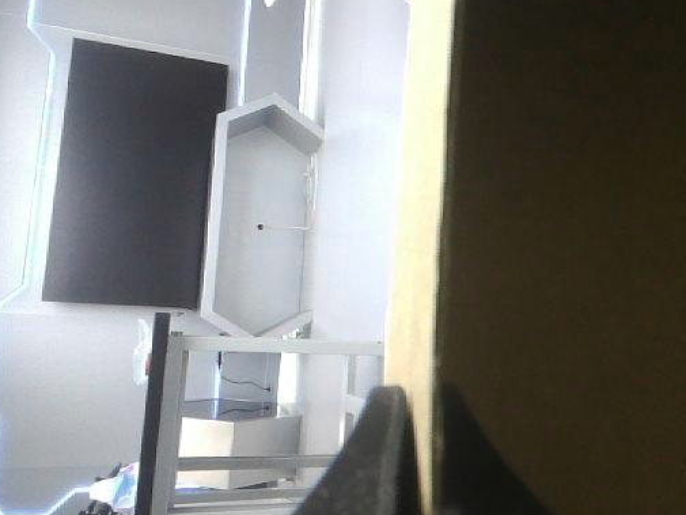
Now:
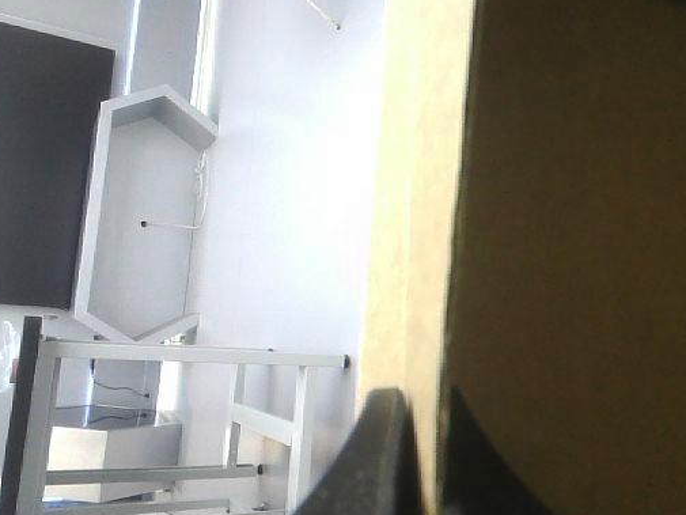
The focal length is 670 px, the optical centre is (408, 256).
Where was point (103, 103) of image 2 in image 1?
[220, 116]
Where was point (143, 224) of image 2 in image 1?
[260, 227]
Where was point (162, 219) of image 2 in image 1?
[276, 222]
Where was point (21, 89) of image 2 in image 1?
[147, 106]
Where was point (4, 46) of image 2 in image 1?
[131, 68]
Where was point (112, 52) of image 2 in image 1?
[225, 66]
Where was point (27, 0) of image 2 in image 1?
[150, 24]
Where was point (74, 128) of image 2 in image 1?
[194, 140]
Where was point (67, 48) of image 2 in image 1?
[186, 66]
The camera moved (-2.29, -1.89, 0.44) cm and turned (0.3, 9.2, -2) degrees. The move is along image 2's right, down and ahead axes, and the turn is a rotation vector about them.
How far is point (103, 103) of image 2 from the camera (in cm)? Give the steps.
Same point in image 1: (220, 116)
Lens distortion: small
Corrected for the turn = (220, 116) rotated by (-0.3, -9.2, 2) degrees = (103, 102)
Shift in y = 102 - 103 = -1 px, too small to triangulate
Depth ≈ 464.7 cm
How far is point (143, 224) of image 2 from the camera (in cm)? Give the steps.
Same point in image 1: (260, 227)
Lens distortion: small
Corrected for the turn = (260, 227) rotated by (-0.3, -9.2, 2) degrees = (143, 222)
Shift in y = 222 - 224 = -2 px, too small to triangulate
Depth ≈ 488.0 cm
